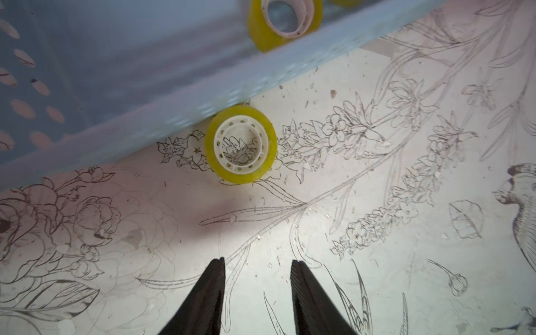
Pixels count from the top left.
Tell me the horizontal and vertical moves to align the end effector with the small glossy yellow tape roll at (x=239, y=109). Use m. Leave out the unit. Positive means right and down. -0.01, -0.06
Question for the scene: gripper goes 0.09 m ahead in its facing direction — is the small glossy yellow tape roll at (x=239, y=109) still beyond it? no
